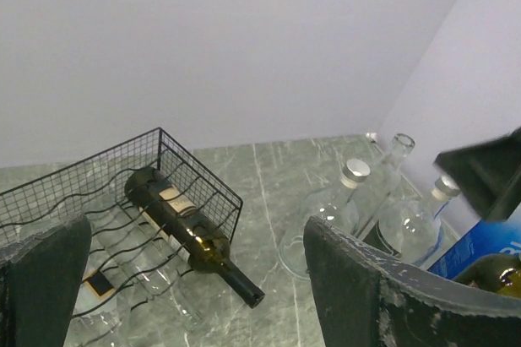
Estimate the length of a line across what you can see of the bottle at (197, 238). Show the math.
Actual size: about 29.6 cm
Edges: (135, 171), (258, 303)
Size in the image = sqrt((258 - 135)^2 + (303 - 171)^2) = 180 px
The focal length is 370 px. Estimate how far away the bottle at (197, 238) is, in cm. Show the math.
Depth = focal length * actual size / size in the image = 370 * 29.6 / 180 = 60.8 cm
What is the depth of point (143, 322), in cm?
52.8
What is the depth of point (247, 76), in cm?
73.0
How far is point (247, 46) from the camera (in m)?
0.683
